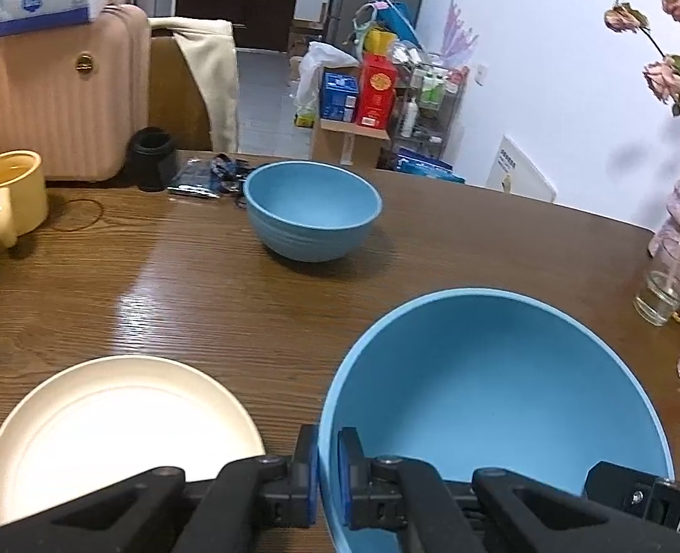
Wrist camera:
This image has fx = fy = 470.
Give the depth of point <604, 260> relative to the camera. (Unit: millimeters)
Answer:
689
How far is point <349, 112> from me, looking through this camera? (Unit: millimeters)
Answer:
2001
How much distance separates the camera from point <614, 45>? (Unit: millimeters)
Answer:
1007
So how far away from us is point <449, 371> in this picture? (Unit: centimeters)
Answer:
20.6
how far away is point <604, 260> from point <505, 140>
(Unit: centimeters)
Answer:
103.6
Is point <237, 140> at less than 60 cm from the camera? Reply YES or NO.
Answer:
NO
